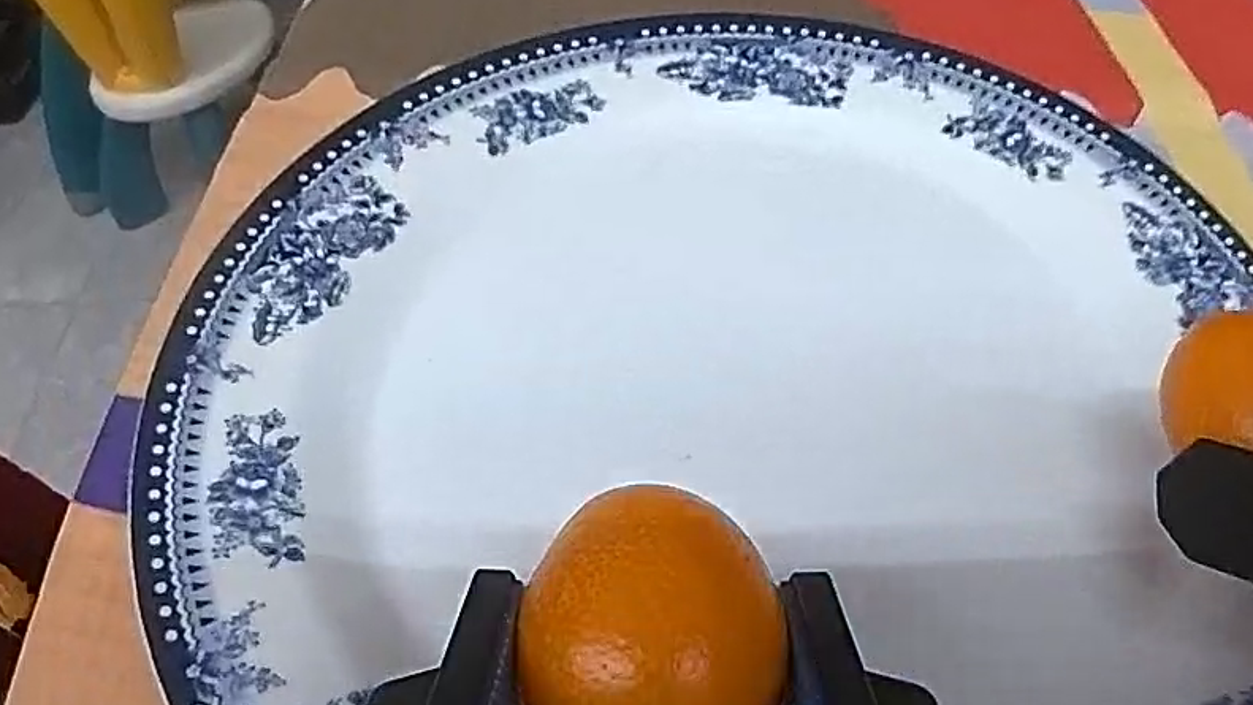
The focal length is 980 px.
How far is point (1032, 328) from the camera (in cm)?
17.9
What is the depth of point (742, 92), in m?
0.218
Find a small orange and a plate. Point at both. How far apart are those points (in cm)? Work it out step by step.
Small orange: at (647, 609), depth ≈ 9.9 cm
Plate: at (859, 287), depth ≈ 18.7 cm
Gap in the image plane ≈ 5.7 cm
Depth gap = 18.7 − 9.9 = 8.8 cm
Total distance = √(gap in the image plane² + depth gap²) = √(5.7² + 8.8²) = 10.5 cm
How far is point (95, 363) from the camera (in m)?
1.117
